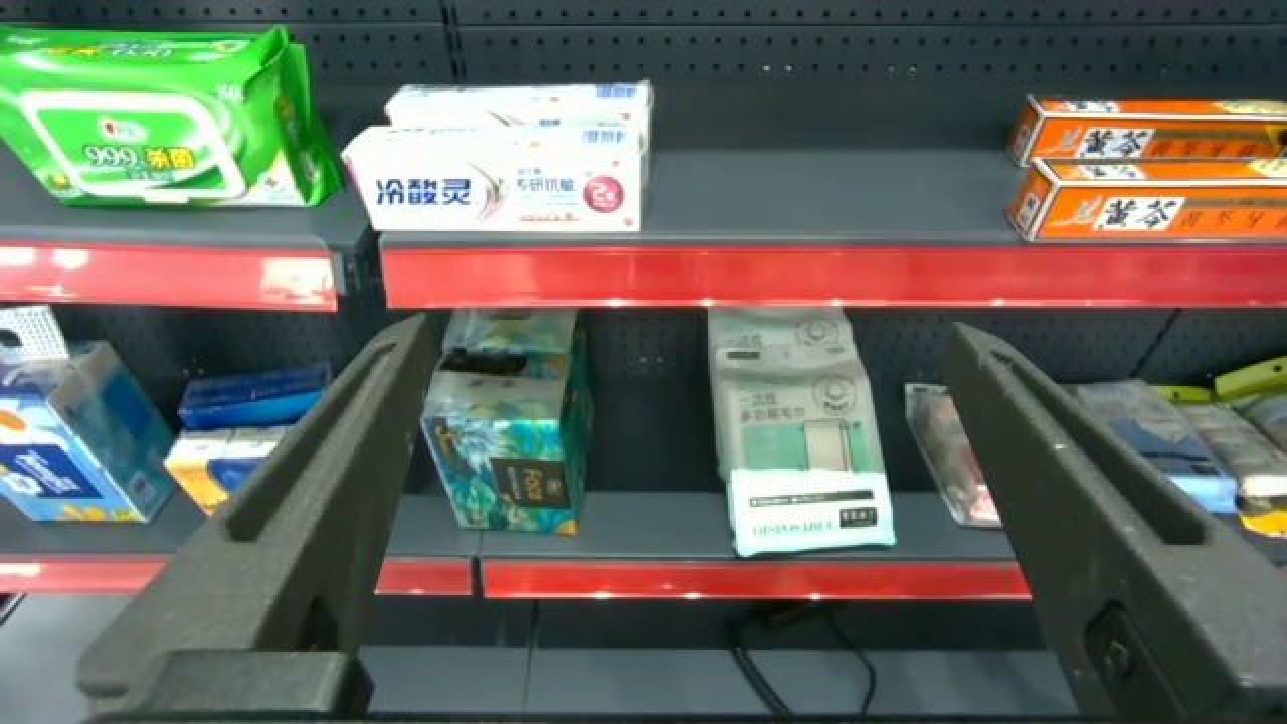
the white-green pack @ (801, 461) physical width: 172 millimetres
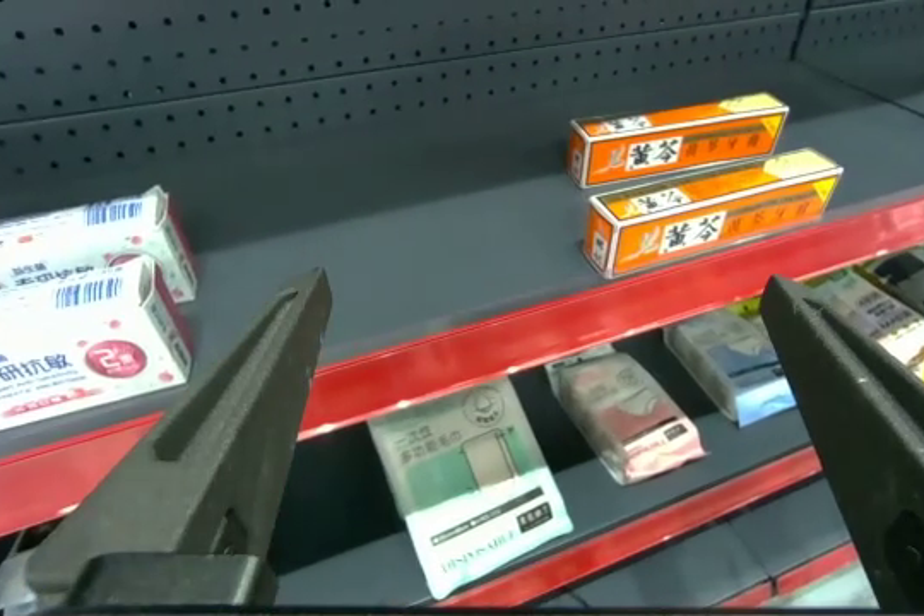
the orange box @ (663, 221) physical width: 51 millimetres
